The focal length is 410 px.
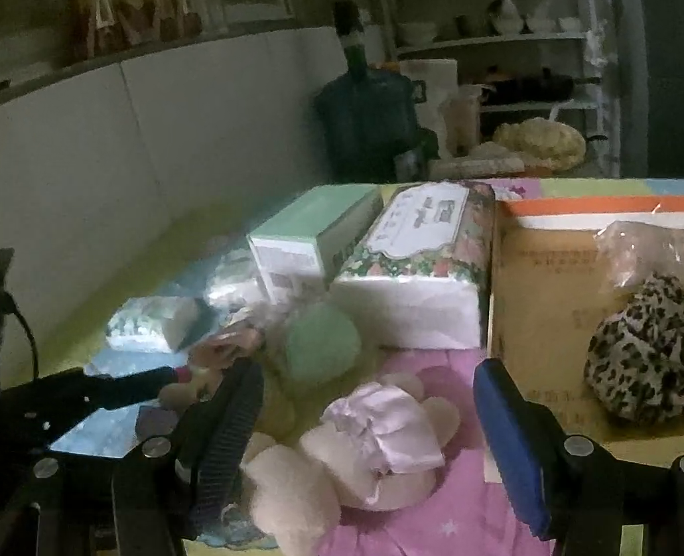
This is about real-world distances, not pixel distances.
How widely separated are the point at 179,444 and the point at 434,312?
0.166 meters

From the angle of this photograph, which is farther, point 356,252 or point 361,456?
point 356,252

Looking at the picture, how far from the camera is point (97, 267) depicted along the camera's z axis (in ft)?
1.482

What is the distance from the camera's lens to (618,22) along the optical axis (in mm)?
1378

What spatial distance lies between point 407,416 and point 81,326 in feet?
1.232

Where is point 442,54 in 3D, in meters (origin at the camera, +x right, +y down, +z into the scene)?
(0.500, -1.147, 1.828)

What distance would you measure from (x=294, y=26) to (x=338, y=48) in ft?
0.868

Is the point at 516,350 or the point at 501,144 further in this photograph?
the point at 501,144

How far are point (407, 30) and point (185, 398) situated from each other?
1.950 meters

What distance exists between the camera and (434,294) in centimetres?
21.2

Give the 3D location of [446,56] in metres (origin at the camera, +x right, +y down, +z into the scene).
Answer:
(0.521, -1.136, 1.827)

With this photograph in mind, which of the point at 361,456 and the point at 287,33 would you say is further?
the point at 287,33

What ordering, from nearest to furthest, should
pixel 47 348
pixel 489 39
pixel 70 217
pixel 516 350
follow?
pixel 516 350
pixel 47 348
pixel 70 217
pixel 489 39

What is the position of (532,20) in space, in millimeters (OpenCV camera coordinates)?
(853, -1174, 1445)

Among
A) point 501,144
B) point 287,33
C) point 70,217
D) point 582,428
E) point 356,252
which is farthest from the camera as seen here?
point 501,144

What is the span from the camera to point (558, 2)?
4.907 feet

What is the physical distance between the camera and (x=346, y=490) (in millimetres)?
153

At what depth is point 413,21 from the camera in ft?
5.906

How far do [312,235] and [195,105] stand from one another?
1.619 feet

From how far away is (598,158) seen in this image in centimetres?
174.1

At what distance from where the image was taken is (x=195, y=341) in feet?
1.010

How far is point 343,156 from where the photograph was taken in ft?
3.492

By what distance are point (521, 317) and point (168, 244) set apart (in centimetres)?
44.0
